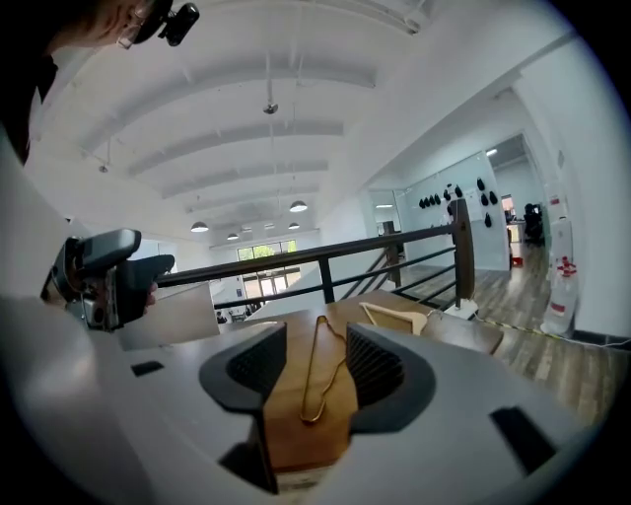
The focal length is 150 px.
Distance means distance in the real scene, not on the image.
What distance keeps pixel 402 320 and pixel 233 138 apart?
3867 millimetres

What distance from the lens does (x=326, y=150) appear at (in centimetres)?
369.2

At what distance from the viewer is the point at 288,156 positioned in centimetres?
367.7

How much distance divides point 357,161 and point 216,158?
3390mm

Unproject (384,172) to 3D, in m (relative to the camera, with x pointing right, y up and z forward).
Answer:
(1.258, 1.382, 2.389)

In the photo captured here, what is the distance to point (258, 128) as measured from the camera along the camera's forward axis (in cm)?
252.0

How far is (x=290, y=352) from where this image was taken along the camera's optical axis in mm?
376

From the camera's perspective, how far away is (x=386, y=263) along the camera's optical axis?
2.64 meters

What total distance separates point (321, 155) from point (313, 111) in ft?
5.20

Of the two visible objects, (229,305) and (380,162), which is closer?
(229,305)

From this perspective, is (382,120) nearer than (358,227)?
Yes

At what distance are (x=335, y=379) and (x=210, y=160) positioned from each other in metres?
4.57

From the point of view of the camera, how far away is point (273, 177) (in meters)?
4.37

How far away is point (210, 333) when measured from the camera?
1.229 feet

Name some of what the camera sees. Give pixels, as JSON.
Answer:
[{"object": "wooden hanger", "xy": [394, 317]}, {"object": "wire hanger", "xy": [320, 371]}]

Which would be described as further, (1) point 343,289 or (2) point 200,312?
(1) point 343,289

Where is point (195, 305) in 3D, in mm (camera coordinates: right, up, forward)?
(-345, -166, 346)

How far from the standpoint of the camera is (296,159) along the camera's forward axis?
12.759ft
